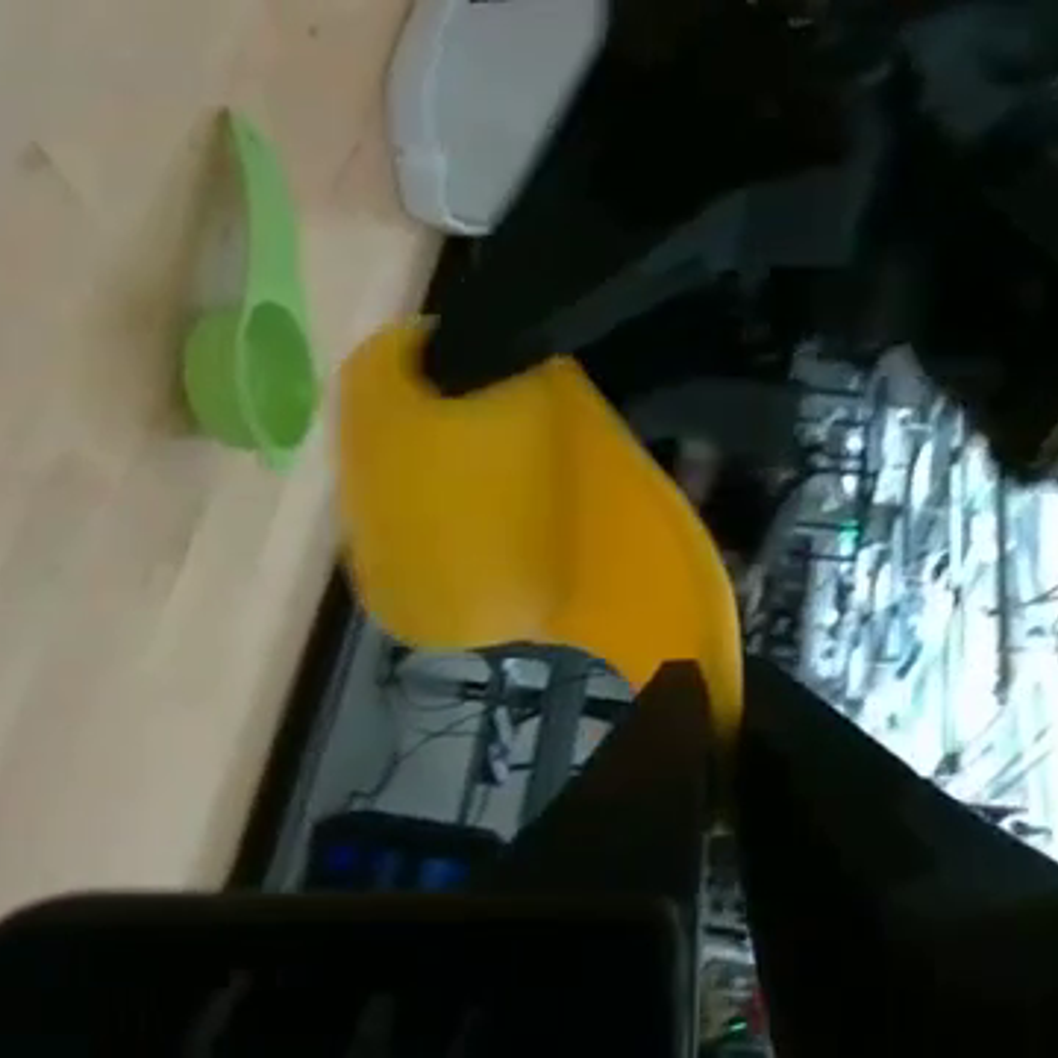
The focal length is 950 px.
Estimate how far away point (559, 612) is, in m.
0.15
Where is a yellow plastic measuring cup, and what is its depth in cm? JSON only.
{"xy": [524, 530], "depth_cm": 14.8}
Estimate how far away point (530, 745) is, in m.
2.84
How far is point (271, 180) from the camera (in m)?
0.36
